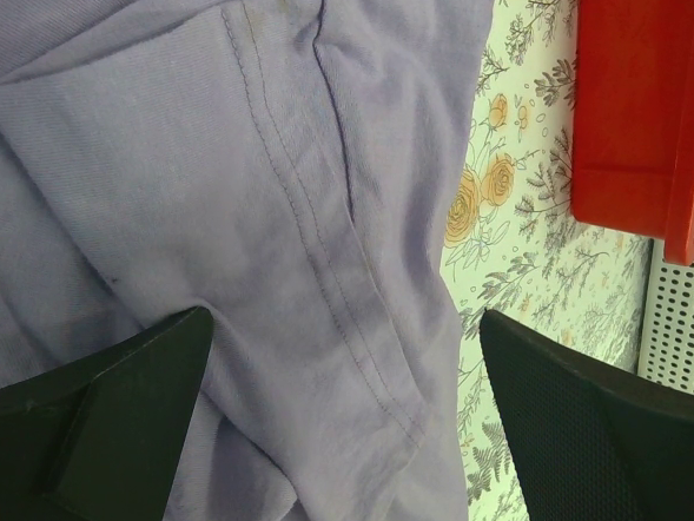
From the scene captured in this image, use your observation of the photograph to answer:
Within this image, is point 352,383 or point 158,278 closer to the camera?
point 158,278

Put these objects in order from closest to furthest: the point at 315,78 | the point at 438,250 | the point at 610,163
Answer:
1. the point at 315,78
2. the point at 438,250
3. the point at 610,163

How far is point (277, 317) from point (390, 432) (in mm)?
85

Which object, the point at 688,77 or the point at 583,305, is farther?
the point at 583,305

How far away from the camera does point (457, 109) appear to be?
8.04 inches

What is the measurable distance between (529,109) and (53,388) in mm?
270

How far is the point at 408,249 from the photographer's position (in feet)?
0.668

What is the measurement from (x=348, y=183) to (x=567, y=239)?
0.768ft

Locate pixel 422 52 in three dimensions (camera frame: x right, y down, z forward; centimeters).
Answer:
(3.1, -8.5, 19.0)

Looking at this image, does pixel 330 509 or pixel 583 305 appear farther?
pixel 583 305

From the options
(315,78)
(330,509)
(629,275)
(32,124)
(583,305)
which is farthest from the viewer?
(629,275)

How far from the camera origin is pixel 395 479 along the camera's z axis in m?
0.216

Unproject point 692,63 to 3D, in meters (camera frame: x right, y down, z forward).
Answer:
(0.182, -0.104, 0.241)

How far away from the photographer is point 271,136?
0.154m

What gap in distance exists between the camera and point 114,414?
3.56 inches

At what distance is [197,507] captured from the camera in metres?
0.159

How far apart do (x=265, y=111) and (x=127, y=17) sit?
0.153 ft

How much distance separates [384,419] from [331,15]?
0.539 ft

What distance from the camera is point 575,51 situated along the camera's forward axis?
29.1 cm

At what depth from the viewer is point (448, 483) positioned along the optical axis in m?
0.260

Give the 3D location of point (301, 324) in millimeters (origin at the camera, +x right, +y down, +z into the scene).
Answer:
(-17, 24, 172)

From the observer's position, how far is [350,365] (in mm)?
189

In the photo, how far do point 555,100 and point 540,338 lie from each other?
22.9 centimetres
